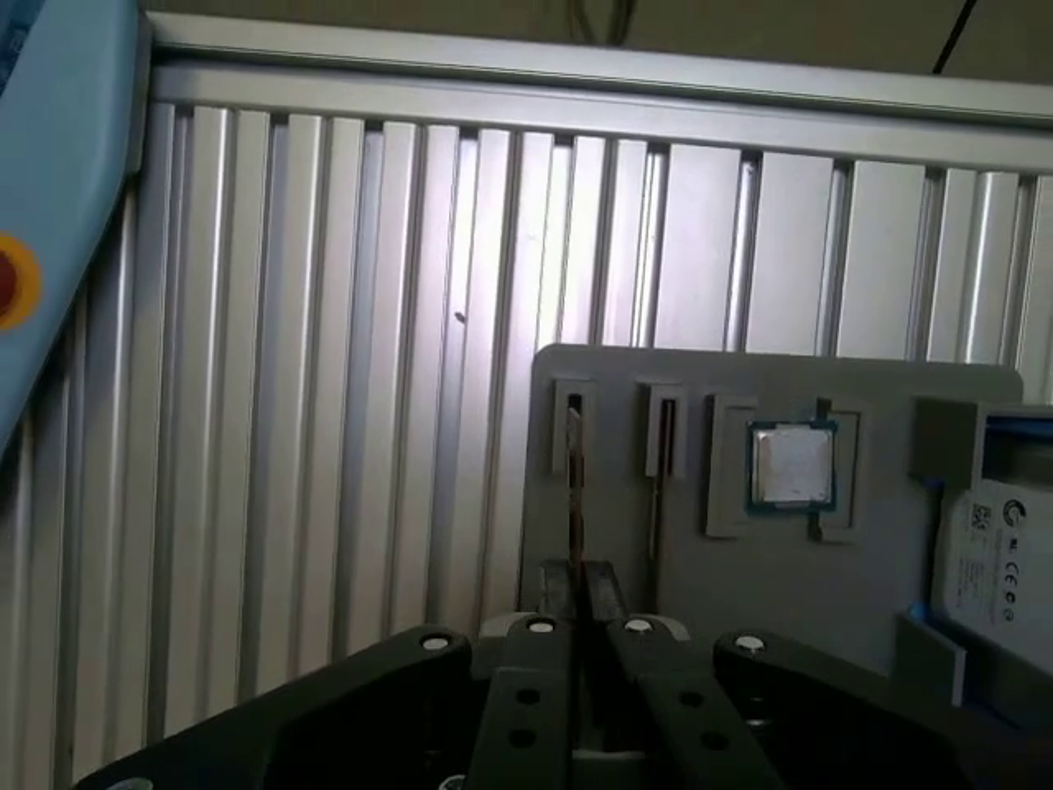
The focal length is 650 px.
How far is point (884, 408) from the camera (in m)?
0.267
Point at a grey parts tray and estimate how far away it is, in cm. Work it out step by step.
Position in the image: (825, 576)
Endpoints: (525, 493), (932, 519)
Size in pixels = sqrt((932 - 525)^2 + (519 - 493)^2) = 408 px
Real size: about 17.1 cm
Distance = focal length * real size / size in pixels = 650 * 17.1 / 408 = 27.2 cm
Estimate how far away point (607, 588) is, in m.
0.145
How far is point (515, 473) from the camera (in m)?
0.277
